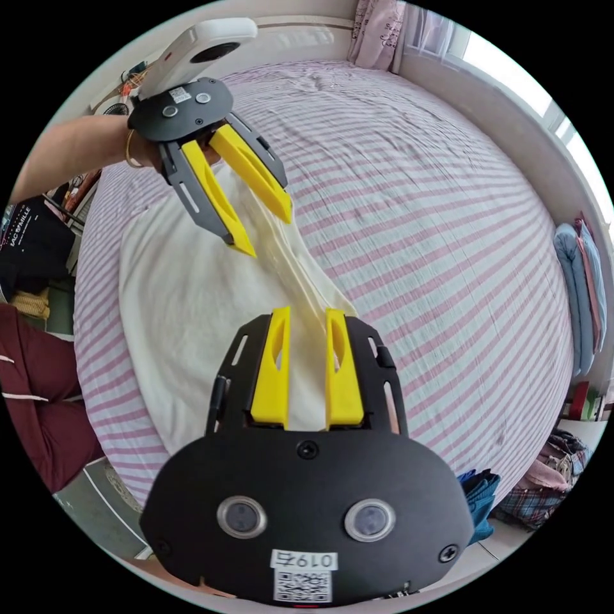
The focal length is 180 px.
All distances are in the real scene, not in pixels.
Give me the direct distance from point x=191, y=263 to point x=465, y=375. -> approx. 42.2 centimeters
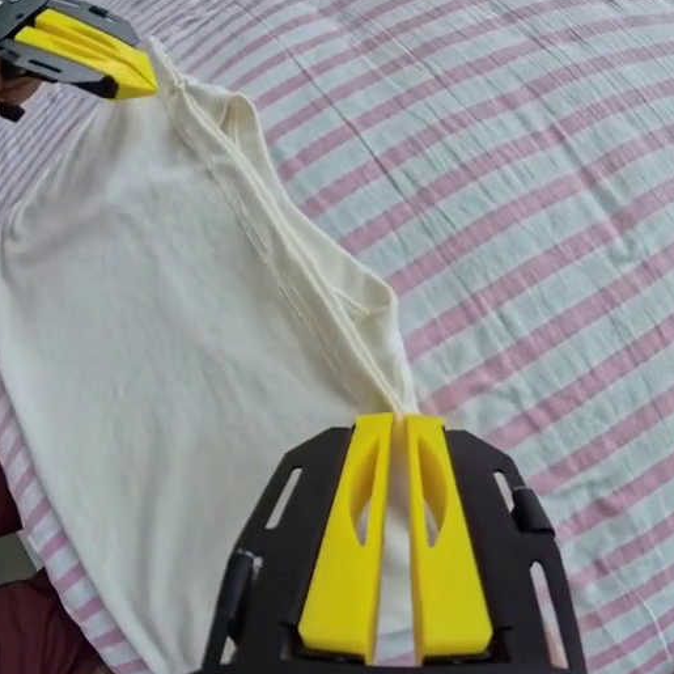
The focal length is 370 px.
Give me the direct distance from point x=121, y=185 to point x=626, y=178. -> approx. 34.3 centimeters
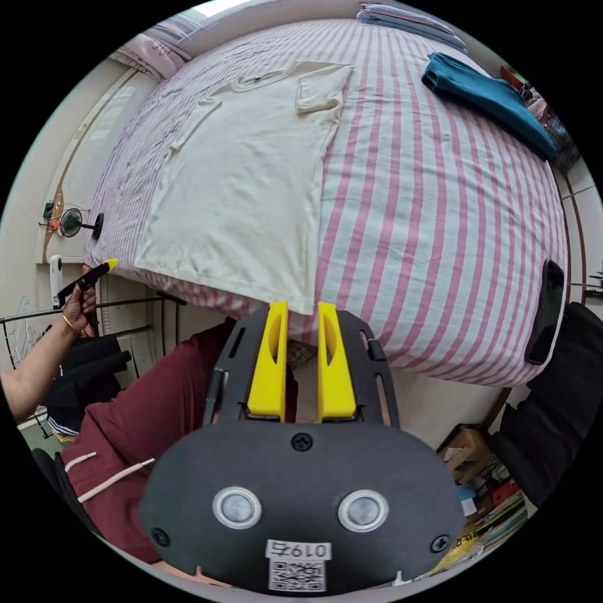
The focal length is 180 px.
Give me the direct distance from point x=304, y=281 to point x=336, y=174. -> approx. 16.2 centimeters
